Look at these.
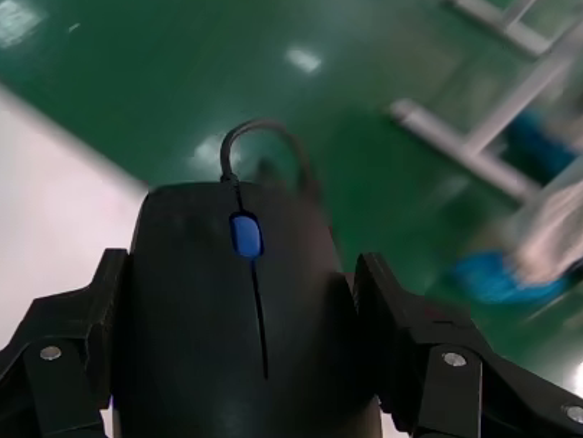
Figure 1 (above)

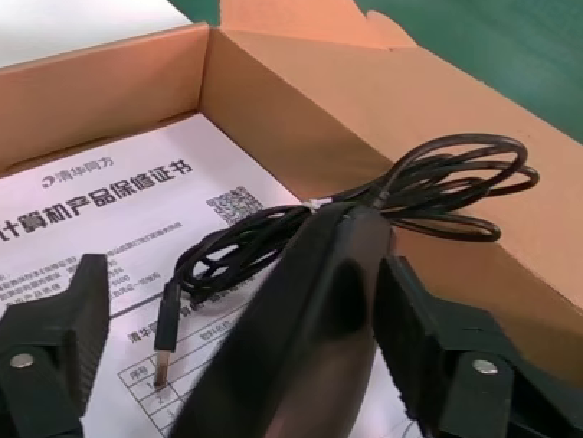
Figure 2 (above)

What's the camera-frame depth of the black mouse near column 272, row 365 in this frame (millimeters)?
Roughly 124 mm from the viewpoint.

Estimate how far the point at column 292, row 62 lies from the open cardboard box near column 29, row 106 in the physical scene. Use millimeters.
I get 127 mm.

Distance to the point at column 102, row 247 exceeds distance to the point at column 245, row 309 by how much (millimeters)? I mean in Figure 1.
The point at column 102, row 247 sits 173 mm further back.

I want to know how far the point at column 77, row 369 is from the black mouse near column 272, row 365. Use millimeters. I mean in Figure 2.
My estimate is 38 mm.

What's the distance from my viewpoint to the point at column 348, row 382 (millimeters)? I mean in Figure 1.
133 mm.

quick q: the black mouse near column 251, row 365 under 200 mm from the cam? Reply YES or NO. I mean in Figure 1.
YES

